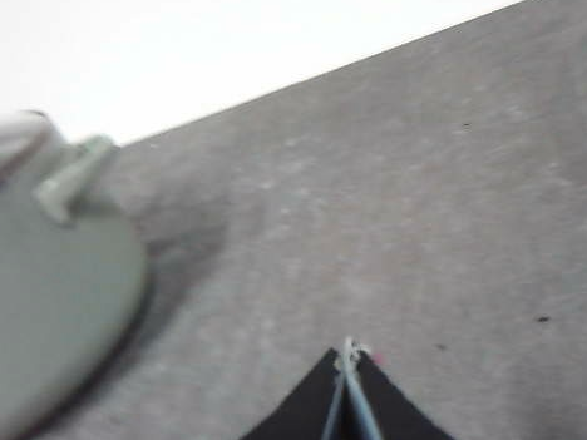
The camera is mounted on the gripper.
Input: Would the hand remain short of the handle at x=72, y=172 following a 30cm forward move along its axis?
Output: No
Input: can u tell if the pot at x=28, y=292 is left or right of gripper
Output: left
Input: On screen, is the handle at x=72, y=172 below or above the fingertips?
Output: Above
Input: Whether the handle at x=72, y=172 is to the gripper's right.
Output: No
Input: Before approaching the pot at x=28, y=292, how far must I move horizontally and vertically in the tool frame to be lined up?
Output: 17.9cm left / 6.3cm down
